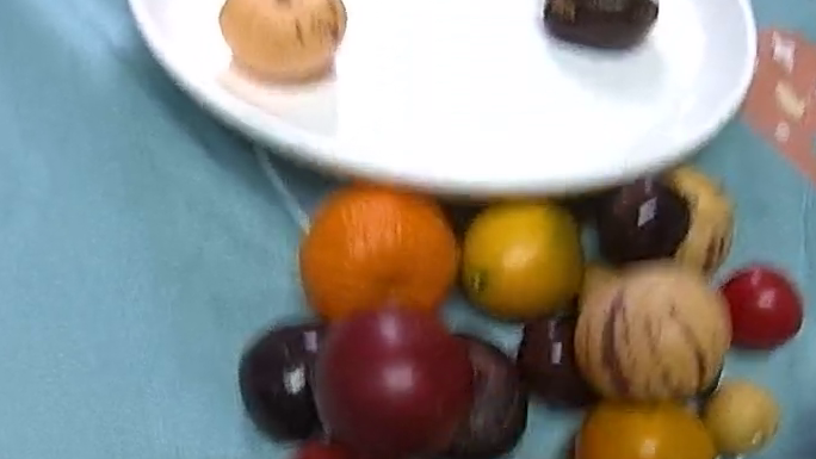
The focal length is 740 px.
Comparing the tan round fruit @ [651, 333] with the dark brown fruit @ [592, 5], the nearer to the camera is the tan round fruit.
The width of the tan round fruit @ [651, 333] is 4.0 centimetres.
